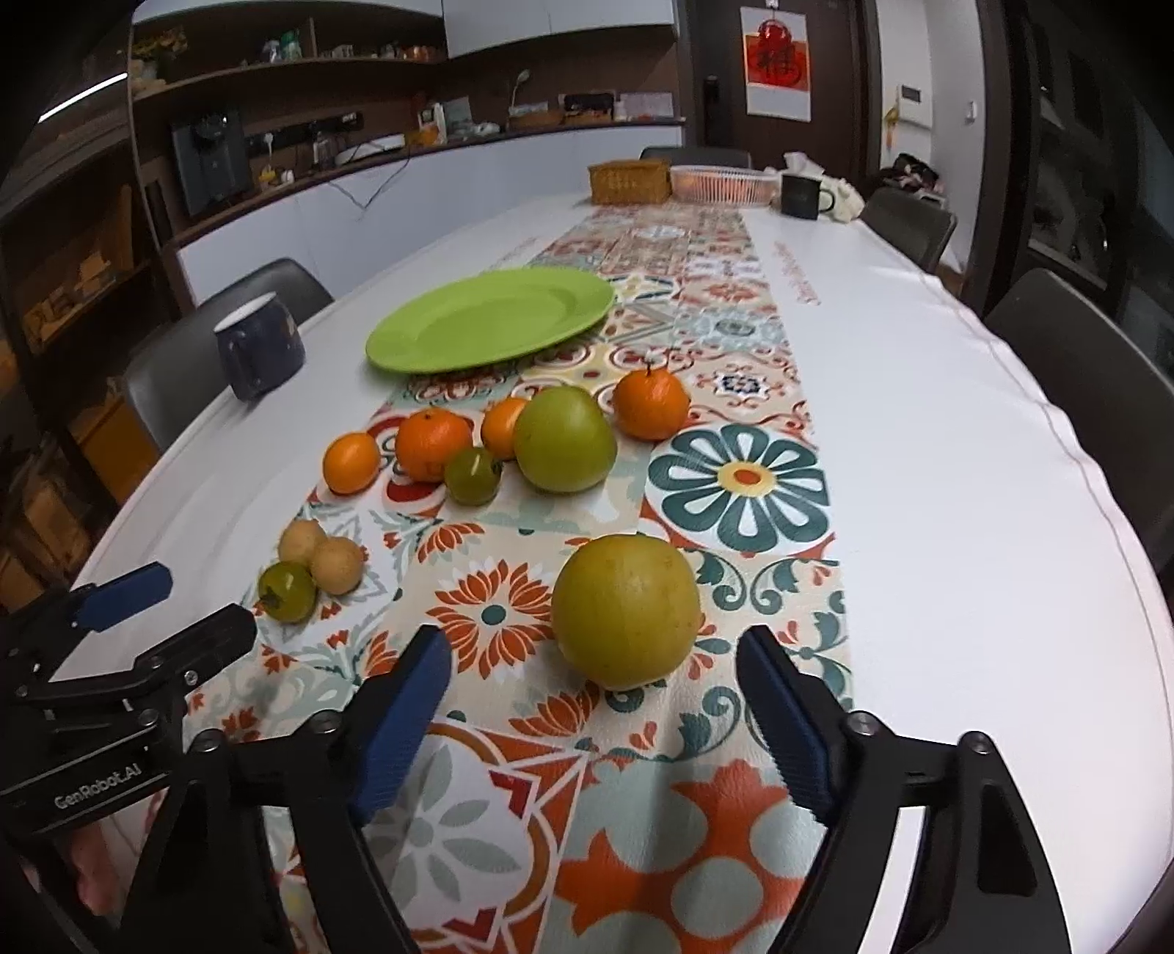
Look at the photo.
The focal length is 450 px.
Input: Which way should the camera turn, right or left, for the dark blue mug to still be visible after whatever is at the centre of the current view has left the frame?
Output: left
Input: If the arms must not cross, with one working from the image's left and the other from its right, which object goes to the right arm, the large yellow-green fruit at (625, 604) or the dark blue mug?
Output: the large yellow-green fruit
Input: If you swept your eyes down from the top edge of the picture, which of the large yellow-green fruit at (625, 604) or the dark blue mug would you come to first?
Output: the dark blue mug
Input: If the image is read out row by row starting from the top, is the large yellow-green fruit at (625, 604) reached before the dark blue mug?
Output: no
Input: Considering only the dark blue mug and the large yellow-green fruit at (625, 604), is the dark blue mug in the foreground or the background?
Output: the background
